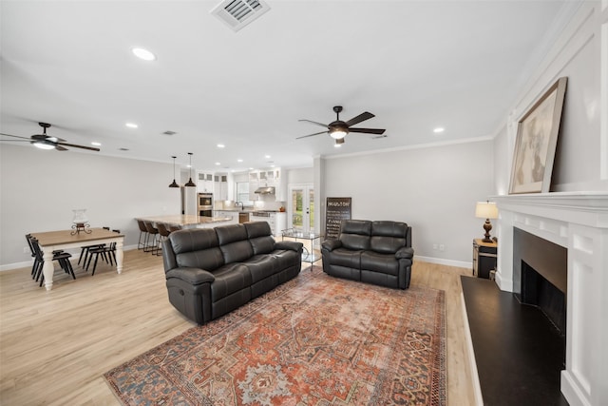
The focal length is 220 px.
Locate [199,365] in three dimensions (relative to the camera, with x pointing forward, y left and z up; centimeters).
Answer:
(200, 95, -147)

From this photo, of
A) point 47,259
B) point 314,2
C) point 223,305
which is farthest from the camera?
point 47,259

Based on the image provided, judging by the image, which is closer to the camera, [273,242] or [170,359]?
[170,359]

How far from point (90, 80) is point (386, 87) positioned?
3.23 meters

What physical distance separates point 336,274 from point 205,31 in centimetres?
380

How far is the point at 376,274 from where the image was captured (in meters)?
3.71

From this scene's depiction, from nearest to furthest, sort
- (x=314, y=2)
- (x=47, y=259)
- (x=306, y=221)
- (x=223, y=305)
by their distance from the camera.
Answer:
(x=314, y=2), (x=223, y=305), (x=47, y=259), (x=306, y=221)

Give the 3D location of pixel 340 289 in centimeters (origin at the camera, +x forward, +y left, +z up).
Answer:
(360, -59, -140)

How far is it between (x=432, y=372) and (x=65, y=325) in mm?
4066

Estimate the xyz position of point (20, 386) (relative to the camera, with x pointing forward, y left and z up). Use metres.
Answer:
(1.82, 2.33, -1.51)

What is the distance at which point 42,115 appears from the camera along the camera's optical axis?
3.37m

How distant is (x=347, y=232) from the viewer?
469 cm

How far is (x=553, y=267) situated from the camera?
1732 millimetres

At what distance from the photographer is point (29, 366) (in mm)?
2031

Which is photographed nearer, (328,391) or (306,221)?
(328,391)

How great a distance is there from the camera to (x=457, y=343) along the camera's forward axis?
230 cm

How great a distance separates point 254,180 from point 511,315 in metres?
8.66

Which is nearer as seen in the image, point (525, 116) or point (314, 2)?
point (314, 2)

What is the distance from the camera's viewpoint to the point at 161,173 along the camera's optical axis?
7.32 metres

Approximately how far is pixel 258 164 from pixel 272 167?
939mm

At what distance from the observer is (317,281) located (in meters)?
3.94

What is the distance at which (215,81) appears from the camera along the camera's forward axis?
7.88ft

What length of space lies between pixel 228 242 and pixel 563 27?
169 inches
